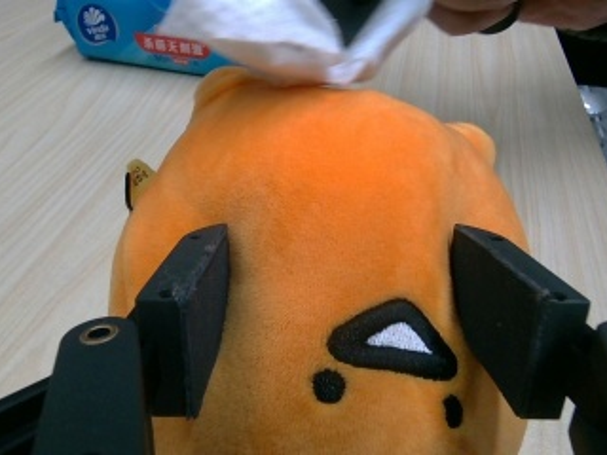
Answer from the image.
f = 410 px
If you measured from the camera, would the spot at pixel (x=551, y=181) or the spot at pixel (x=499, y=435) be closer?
The spot at pixel (x=499, y=435)
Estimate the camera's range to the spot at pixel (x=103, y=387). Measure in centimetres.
About 5.2 cm
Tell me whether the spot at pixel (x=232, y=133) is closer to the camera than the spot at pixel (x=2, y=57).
Yes
